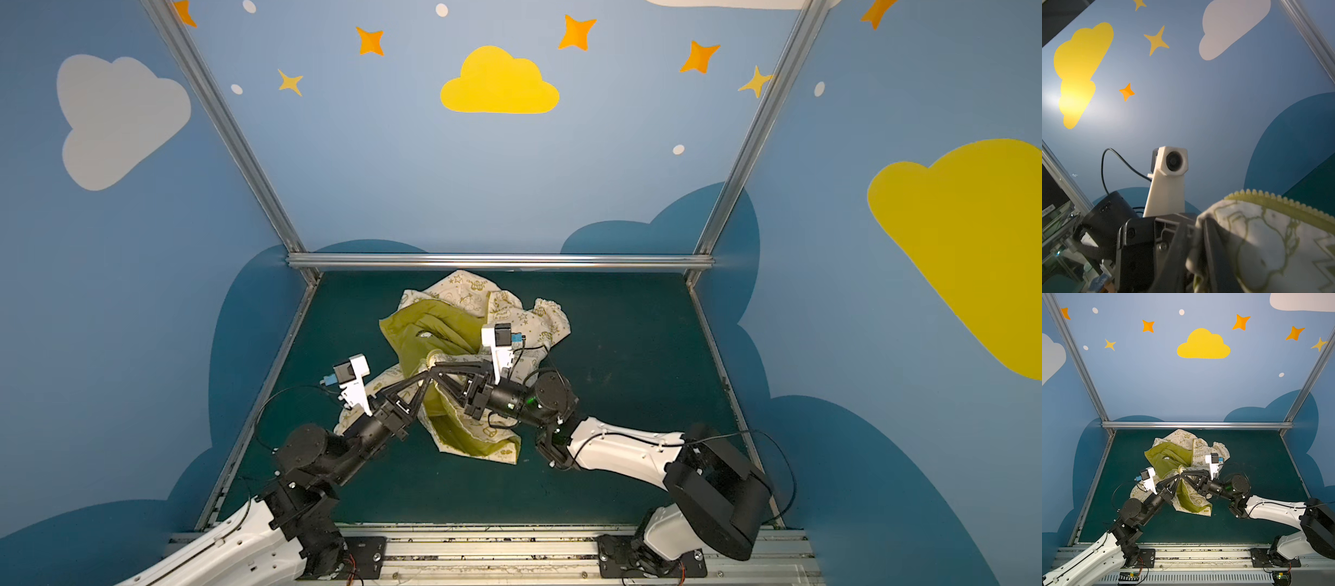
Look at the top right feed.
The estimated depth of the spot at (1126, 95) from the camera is 61.8 centimeters.
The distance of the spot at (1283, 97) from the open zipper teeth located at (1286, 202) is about 62.1 centimeters.
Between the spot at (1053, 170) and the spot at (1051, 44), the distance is 44.5 centimeters.
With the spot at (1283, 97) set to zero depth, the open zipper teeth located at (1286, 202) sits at -50.3 centimeters.
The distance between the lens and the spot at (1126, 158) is 64.7 centimeters.
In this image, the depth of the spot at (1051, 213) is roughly 71.9 centimeters.
